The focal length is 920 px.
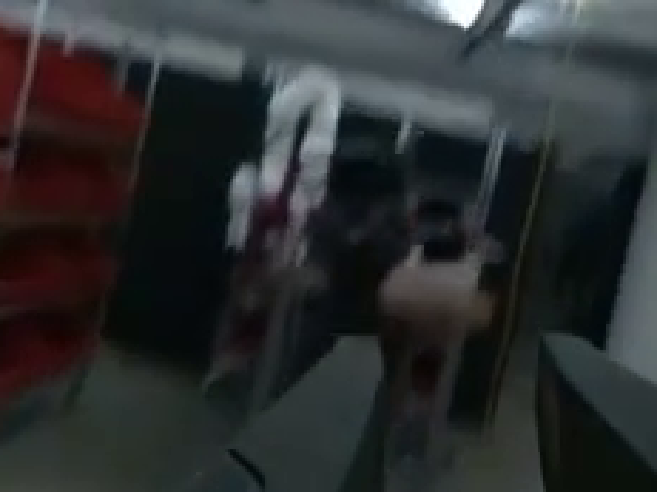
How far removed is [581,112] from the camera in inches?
200.80

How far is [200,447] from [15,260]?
124.8cm

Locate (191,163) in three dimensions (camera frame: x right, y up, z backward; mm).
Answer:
(-729, 450, -5030)

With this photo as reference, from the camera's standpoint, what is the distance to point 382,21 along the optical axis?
5.14 meters

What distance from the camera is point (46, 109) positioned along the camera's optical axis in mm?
3482

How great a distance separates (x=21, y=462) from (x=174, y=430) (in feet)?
2.89

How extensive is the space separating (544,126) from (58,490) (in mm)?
3163

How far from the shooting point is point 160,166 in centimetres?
502.9

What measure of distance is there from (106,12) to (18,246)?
1.97 m

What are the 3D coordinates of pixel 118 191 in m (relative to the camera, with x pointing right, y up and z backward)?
(-0.950, 0.249, -4.255)

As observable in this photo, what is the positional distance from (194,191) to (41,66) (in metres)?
1.65

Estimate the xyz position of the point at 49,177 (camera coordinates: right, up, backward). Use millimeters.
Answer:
(-1086, 271, -3676)

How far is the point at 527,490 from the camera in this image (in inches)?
174.98

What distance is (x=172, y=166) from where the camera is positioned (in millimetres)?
5029

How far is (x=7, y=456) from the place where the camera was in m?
3.77

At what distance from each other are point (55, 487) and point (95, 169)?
1.35 metres

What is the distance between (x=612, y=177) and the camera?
511.2 cm

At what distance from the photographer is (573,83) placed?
510.3cm
